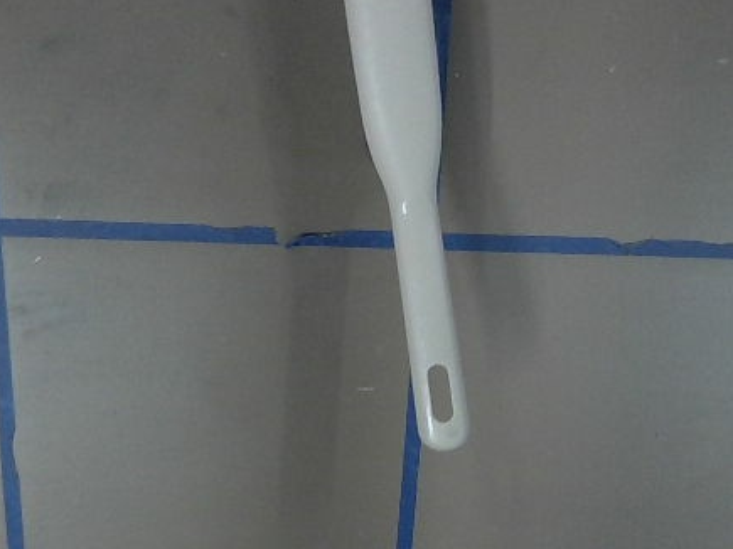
> How far away does the spot at pixel (497, 194) sit from the point where this was shot, in cm? Reply in plain English.
Its depth is about 43.4cm.
> How far away does the spot at pixel (688, 438) sit from the point where this was shot, in cm? Reply in plain English.
Its depth is about 47.9cm.
> How far away does the spot at pixel (693, 189) sit from the point where this was shot, in cm? Reply in plain English.
Its depth is about 44.1cm.
> How far away does the spot at pixel (615, 91) sit from the point where this was shot, in cm? Reply in plain English.
Its depth is about 42.5cm.
> How far away does the spot at pixel (223, 81) sit from the point where this was shot, in cm? Reply in plain English.
Its depth is about 41.1cm.
> How far away does the spot at pixel (528, 145) sit from the point where this was shot, in cm? Reply in plain English.
Its depth is about 42.9cm.
